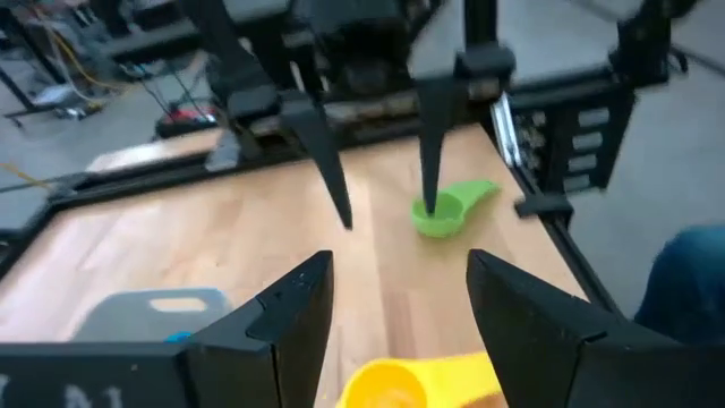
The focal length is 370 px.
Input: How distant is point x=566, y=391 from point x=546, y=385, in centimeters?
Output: 0.6
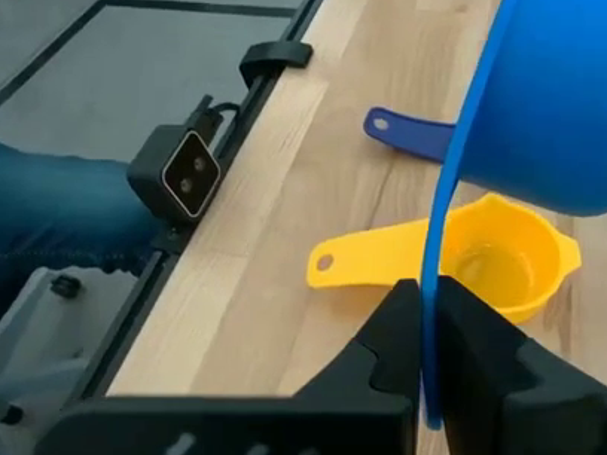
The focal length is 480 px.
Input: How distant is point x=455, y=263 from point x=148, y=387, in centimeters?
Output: 17.7
